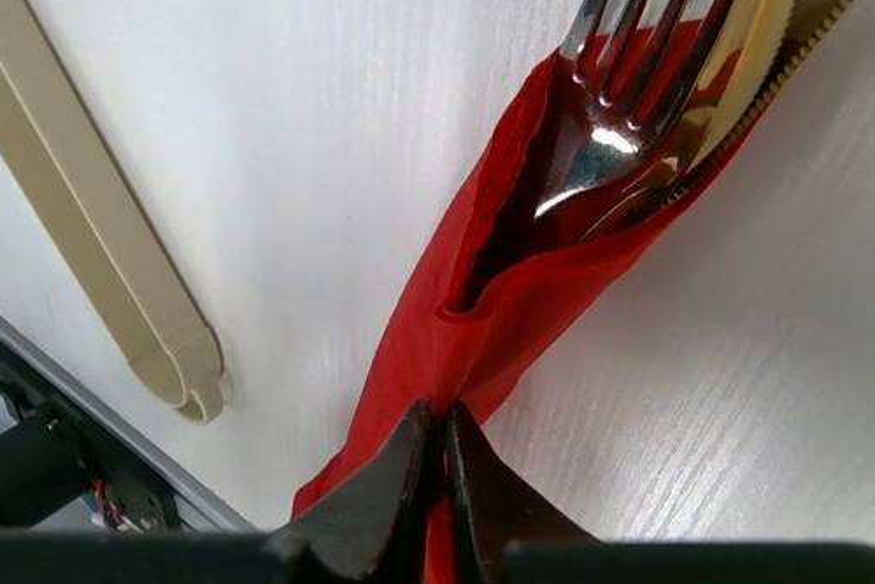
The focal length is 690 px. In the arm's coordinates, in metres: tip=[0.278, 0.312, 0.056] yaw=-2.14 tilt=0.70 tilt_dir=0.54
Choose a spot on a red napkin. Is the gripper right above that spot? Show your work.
Red napkin: at (442, 353)
Spot straight below the gripper: (530, 331)
Error right in the image: about 0.006 m (measured in the arm's xy plane; from this camera angle, the point appears left of the landing spot)
Error up in the image: about 0.020 m (measured in the arm's xy plane; from this camera angle, the point appears below the landing spot)
Image right, in the arm's axes = (cos(yaw), sin(yaw)) = (cos(-2.14), sin(-2.14)) = (-0.539, -0.842)
Image up, in the arm's axes = (-sin(yaw), cos(yaw)) = (0.842, -0.539)
Move = error right * image right + error up * image up = 0.006 * (-0.539, -0.842) + 0.020 * (0.842, -0.539) = (0.014, -0.016) m
Target = tip + move = (0.278, 0.312) + (0.014, -0.016) = (0.292, 0.296) m
Length of the move = sqrt(0.014^2 + (-0.016)^2) = 0.021 m
Lined up (within 0.02 m)? 0.021 >= 0.02, so no
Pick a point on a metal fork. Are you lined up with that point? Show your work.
Metal fork: at (614, 121)
Spot straight below the gripper: (530, 331)
Error right in the image: about 0.023 m
Error up in the image: about 0.062 m
Image right, in the arm's axes = (cos(yaw), sin(yaw)) = (cos(-2.14), sin(-2.14)) = (-0.539, -0.842)
Image up, in the arm's axes = (-sin(yaw), cos(yaw)) = (0.842, -0.539)
Move = error right * image right + error up * image up = 0.023 * (-0.539, -0.842) + 0.062 * (0.842, -0.539) = (0.040, -0.053) m
Target = tip + move = (0.278, 0.312) + (0.040, -0.053) = (0.318, 0.259) m
Length of the move = sqrt(0.040^2 + (-0.053)^2) = 0.066 m
Lined up (within 0.02 m)? 0.066 >= 0.02, so no
